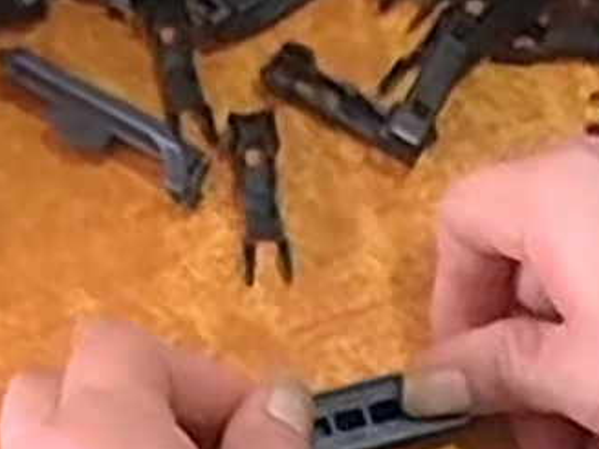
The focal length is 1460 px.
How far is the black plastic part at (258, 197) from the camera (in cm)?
41.8
